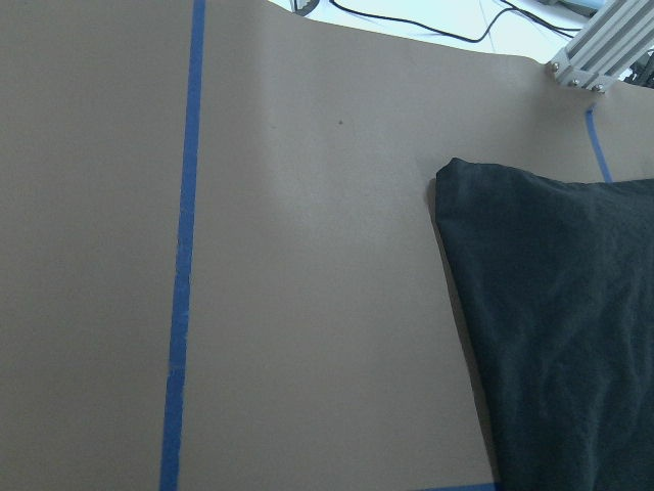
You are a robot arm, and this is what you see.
What's the straight distance from the spot at <159, 461> over to the spot at <174, 41> in inches? No need to be exact.
12 inches
Distance of the spot at <174, 41> from the lens in inches? No need to be exact.
15 inches
Checking: how far is the spot at <285, 231> from my camera right now in inches? No need to be exact.
14 inches
